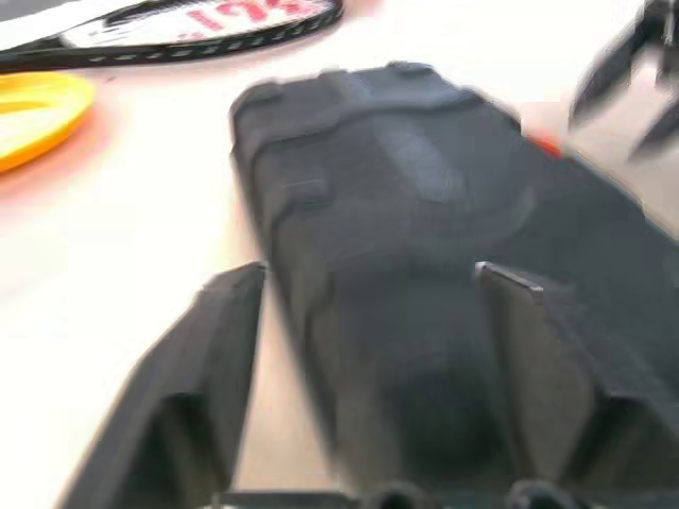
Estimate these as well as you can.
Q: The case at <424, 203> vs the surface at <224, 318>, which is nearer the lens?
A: The surface at <224, 318> is nearer the lens.
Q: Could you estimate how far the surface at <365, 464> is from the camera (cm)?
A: I'd estimate 11.7 centimeters.
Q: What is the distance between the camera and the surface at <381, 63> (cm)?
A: It's roughly 43.2 centimeters from the lens.
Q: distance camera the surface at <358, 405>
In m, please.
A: The camera is 0.122 meters from the surface at <358, 405>.
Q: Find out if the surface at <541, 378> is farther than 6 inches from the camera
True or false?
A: False.
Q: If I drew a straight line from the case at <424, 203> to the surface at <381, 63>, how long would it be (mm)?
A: It comes to 320 millimeters.
